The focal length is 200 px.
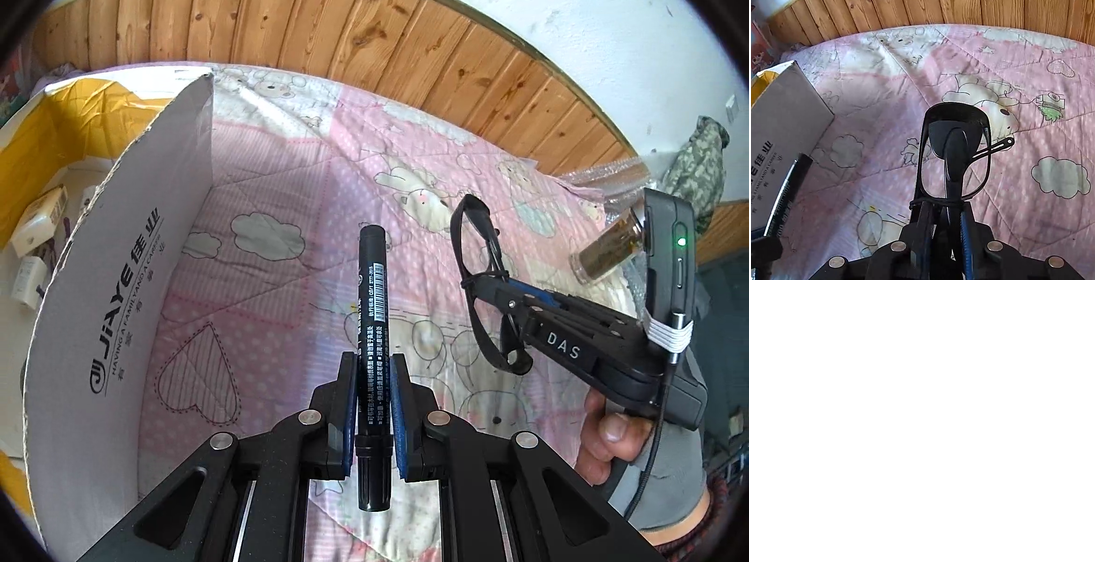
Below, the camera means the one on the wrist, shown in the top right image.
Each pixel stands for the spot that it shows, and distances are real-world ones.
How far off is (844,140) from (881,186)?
10.1cm

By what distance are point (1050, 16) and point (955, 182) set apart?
1.321 feet

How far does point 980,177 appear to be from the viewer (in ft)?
0.62

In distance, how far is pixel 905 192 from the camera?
0.20 m

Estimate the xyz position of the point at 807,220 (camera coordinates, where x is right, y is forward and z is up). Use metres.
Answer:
(-0.150, 0.210, -0.096)

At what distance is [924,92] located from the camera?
11.07 inches

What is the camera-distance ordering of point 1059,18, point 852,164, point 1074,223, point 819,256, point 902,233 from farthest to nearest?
point 1059,18
point 852,164
point 819,256
point 1074,223
point 902,233

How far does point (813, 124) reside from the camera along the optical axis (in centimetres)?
27.3

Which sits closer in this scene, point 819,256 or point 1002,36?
point 819,256

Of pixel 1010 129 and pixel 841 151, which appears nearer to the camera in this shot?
pixel 1010 129

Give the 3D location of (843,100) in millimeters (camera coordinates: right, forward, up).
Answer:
(-141, 334, 71)

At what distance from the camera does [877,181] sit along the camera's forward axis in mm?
217

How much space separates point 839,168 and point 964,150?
183mm

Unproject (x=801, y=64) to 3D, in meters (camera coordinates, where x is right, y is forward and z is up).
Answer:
(-0.402, 0.545, 0.249)

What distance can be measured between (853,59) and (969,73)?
0.930 feet

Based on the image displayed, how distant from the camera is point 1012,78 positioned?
0.851 feet

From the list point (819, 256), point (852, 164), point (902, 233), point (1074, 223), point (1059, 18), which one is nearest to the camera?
point (902, 233)

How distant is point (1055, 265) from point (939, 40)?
15.89 inches

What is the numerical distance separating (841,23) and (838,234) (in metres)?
0.60

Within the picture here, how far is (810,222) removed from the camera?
0.21m

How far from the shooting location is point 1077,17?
0.26 metres

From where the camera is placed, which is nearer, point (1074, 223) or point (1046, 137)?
point (1074, 223)

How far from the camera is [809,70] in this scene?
0.50 metres
